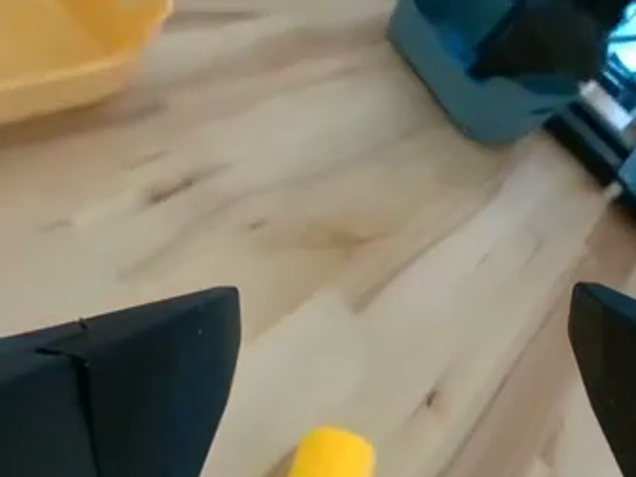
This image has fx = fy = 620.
### Range to pixel <273, 106>?
14.4 inches

### Let me know the depth of pixel <396, 421>.
10.8 inches

### Is the separation between pixel <116, 277> and the camera under 5 inches?
no

